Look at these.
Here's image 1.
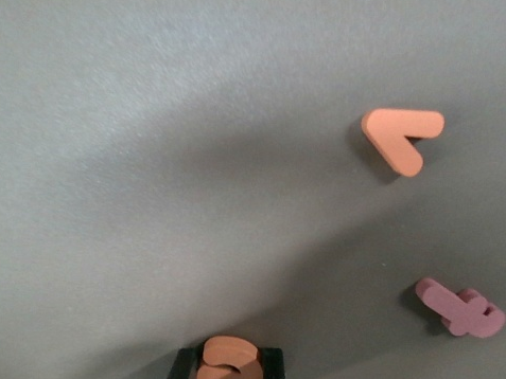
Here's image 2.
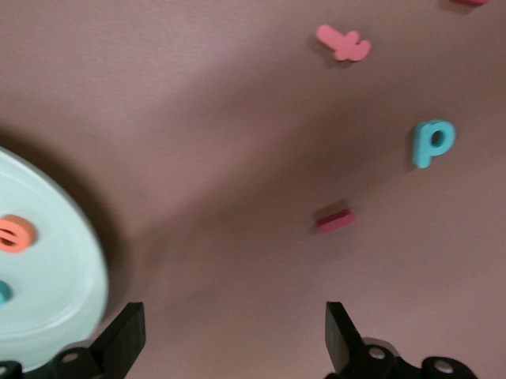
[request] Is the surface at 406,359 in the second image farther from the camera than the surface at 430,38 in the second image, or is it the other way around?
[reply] surface at 406,359 in the second image
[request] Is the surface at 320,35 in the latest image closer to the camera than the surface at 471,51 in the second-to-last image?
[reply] No
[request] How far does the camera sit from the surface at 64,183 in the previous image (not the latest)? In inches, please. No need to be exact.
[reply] 6
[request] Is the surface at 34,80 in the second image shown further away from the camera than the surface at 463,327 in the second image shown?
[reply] No
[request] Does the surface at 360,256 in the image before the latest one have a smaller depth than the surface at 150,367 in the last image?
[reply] Yes
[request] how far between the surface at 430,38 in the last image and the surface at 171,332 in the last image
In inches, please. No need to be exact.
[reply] 12
